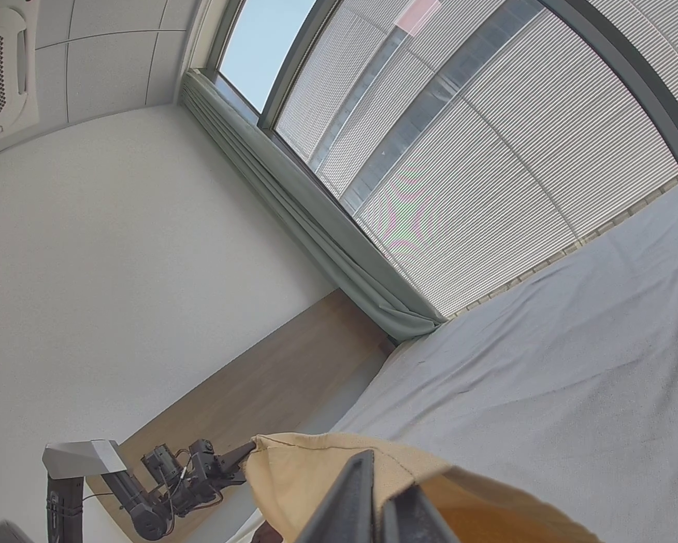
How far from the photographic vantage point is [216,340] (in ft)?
3.58

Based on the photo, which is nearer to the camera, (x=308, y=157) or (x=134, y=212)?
(x=134, y=212)

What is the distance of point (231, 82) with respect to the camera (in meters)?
1.80

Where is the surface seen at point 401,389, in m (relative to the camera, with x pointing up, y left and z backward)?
(-0.399, -0.208, -0.835)

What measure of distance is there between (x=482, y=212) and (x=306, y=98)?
1.16 m

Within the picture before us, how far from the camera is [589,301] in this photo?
1.469ft

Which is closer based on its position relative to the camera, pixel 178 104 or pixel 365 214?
pixel 365 214

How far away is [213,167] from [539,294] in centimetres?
186.5

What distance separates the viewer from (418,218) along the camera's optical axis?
125.4cm

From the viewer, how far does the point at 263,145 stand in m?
1.46

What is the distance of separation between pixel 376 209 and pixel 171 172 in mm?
1242

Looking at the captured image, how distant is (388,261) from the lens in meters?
1.28

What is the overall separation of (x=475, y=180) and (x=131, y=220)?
1.65m

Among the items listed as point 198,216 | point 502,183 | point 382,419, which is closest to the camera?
point 382,419

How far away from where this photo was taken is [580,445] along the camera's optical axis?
0.686 feet

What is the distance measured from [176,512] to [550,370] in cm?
75.4

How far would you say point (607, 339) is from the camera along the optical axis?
12.50 inches

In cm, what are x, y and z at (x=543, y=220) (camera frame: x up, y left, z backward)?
(23.4, -81.2, -89.9)

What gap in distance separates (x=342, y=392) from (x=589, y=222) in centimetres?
128.2

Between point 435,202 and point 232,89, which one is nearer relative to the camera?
point 435,202

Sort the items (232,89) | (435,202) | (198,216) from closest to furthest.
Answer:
(435,202) → (198,216) → (232,89)

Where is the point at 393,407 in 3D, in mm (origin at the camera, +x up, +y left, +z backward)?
(-419, -165, -750)

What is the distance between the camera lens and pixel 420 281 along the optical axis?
1.36 meters
